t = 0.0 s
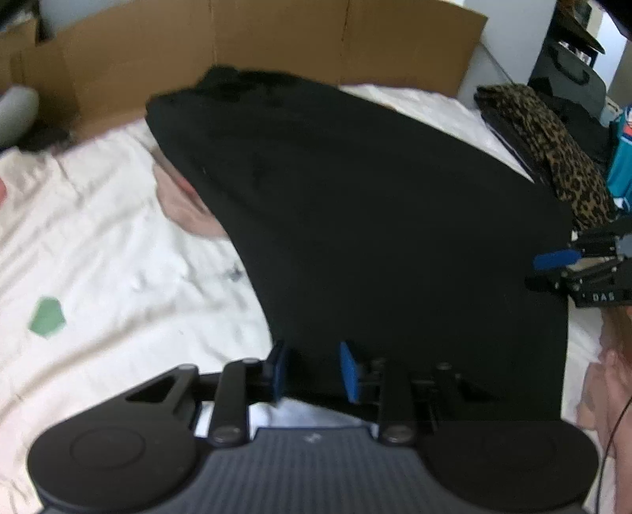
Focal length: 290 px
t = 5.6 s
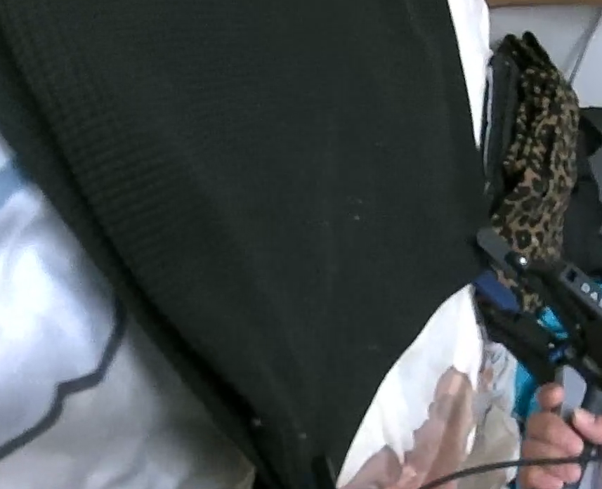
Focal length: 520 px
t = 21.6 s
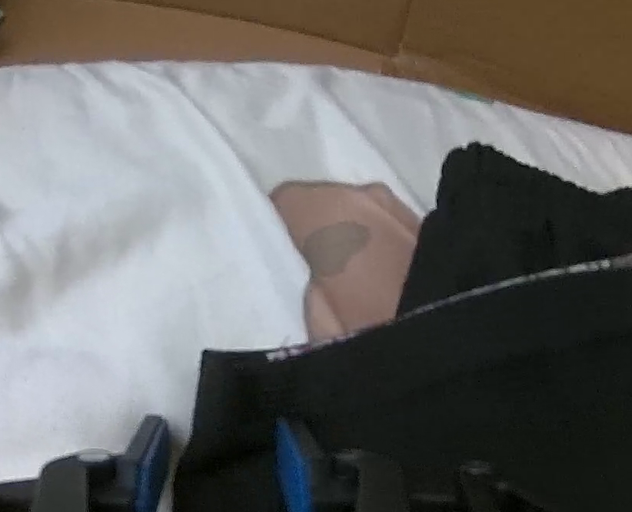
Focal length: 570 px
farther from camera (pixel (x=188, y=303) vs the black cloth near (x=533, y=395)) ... pixel (x=188, y=303)
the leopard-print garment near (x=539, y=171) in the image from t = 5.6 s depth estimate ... 17 inches
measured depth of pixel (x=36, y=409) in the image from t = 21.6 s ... 6 inches
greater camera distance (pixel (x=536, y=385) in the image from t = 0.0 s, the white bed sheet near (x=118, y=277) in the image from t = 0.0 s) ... the white bed sheet near (x=118, y=277) in the image from t = 0.0 s
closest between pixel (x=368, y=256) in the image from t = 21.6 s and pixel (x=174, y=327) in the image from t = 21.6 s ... pixel (x=174, y=327) in the image from t = 21.6 s
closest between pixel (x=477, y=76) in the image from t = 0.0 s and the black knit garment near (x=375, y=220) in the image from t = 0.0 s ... the black knit garment near (x=375, y=220) in the image from t = 0.0 s
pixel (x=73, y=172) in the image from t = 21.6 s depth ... 9 inches
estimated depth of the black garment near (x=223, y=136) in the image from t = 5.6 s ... 6 inches
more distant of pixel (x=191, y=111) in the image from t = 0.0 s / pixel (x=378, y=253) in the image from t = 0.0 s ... pixel (x=191, y=111) in the image from t = 0.0 s
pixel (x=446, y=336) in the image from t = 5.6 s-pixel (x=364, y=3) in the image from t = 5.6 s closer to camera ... pixel (x=364, y=3) in the image from t = 5.6 s
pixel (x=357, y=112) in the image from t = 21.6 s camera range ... 11 inches
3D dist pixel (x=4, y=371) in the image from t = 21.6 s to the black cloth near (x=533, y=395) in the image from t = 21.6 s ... 6 inches
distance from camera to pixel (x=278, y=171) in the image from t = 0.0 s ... 10 inches
